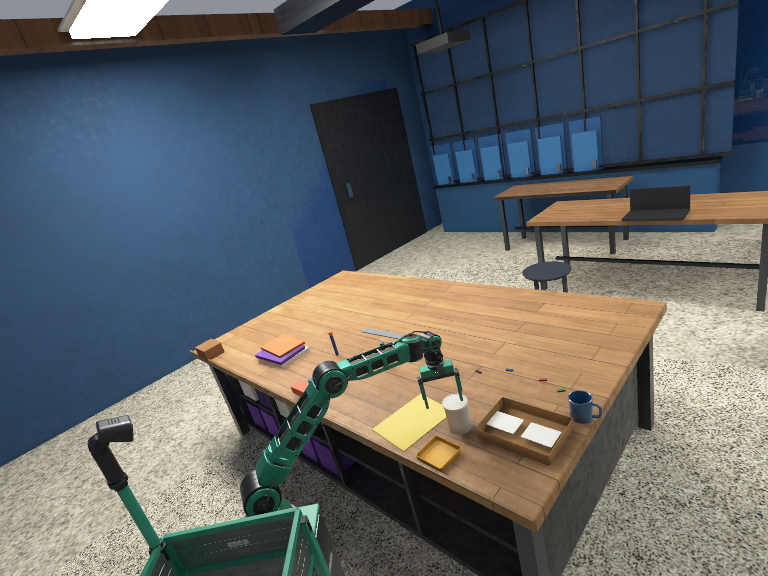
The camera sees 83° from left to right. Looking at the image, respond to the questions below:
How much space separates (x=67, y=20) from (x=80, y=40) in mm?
299

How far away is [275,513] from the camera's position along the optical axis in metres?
1.348

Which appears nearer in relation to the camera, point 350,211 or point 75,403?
point 75,403

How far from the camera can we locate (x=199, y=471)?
318.3cm

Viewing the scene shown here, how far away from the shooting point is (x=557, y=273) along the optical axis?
3.658 m

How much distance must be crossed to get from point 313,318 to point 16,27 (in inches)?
124.67

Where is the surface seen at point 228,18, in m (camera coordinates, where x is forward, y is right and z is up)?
(4.398, -1.587, 2.750)

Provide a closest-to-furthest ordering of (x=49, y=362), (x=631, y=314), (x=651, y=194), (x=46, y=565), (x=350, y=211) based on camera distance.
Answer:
(x=631, y=314) < (x=46, y=565) < (x=651, y=194) < (x=49, y=362) < (x=350, y=211)

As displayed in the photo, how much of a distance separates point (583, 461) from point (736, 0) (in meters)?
4.767

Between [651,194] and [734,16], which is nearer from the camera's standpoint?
[651,194]

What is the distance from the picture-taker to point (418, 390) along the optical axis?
6.882ft

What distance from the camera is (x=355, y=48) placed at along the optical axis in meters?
6.304

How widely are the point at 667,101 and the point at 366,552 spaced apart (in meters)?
5.329

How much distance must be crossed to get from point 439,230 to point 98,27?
5.488 m

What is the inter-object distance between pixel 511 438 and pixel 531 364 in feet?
1.672

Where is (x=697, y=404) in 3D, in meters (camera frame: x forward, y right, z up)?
(2.642, 1.922, -0.714)

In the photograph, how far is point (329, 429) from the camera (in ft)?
8.092

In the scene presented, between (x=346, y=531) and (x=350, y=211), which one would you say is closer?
(x=346, y=531)

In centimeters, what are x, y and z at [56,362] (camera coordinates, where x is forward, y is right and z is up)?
(412.1, -313.1, -71.2)

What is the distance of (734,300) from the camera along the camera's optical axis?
11.674 feet

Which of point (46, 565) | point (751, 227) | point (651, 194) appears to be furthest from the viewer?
point (751, 227)

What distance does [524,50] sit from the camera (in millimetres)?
5521

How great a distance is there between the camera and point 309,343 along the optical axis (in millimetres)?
2868
